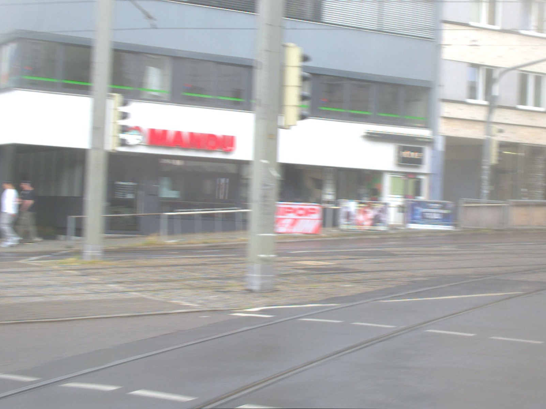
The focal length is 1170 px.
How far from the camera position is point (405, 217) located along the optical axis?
36181mm

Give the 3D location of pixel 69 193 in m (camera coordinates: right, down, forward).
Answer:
(-8.01, -0.42, 45.94)

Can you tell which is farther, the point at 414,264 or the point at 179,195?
the point at 179,195

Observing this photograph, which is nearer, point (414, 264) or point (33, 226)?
point (414, 264)

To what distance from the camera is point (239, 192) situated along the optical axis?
3842 centimetres

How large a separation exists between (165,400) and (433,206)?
29.2 meters

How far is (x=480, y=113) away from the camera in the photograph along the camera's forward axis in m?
41.6

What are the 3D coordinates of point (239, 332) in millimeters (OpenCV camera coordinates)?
(-338, 1281, 11741)

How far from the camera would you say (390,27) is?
39.8 meters

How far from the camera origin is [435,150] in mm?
40632

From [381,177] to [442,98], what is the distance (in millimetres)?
3466

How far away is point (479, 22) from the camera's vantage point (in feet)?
136

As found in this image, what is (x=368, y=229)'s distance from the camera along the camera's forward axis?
35443mm

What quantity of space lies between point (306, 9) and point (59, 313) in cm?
2734

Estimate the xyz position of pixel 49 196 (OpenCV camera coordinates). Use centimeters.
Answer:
(-768, -27, 4013)

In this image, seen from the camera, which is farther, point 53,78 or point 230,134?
point 230,134

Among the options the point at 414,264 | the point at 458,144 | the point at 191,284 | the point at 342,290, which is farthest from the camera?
the point at 458,144

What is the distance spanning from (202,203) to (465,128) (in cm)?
1020

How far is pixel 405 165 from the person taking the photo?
40.0 metres

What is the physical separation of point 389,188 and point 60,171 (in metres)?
13.5

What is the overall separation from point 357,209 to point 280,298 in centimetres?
2035

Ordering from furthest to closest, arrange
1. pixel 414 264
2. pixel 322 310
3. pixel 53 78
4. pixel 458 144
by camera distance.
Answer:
pixel 458 144
pixel 53 78
pixel 414 264
pixel 322 310

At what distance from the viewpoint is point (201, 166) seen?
37.6 metres
